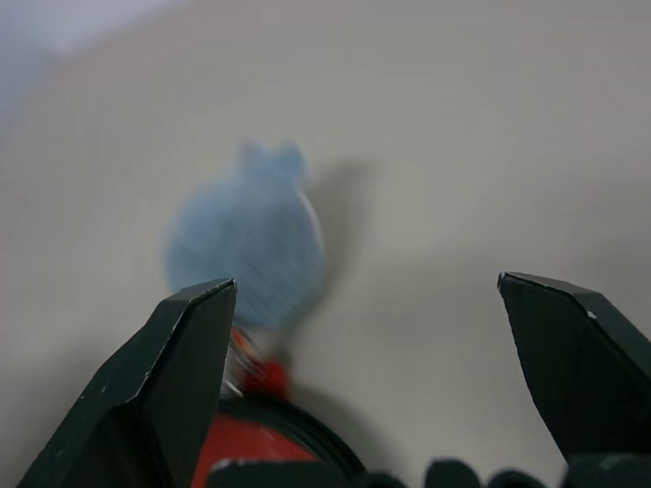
Input: Depth-wise, the point at (385, 230) or the point at (293, 429): which comes first?
Output: the point at (293, 429)
Input: is the point at (626, 405) more distant from the lens than the point at (314, 435)
Output: no
Input: please estimate depth for the point at (362, 193)
Output: 21.7 centimeters
Input: Can you tell how far the point at (176, 466) is from the camera?
Output: 6.6 centimeters
Input: Can you measure the point at (107, 368) to the point at (314, 435)?
Output: 11.8 centimeters
Input: Give me the range from the camera to the point at (107, 368).
Output: 6.3 centimeters
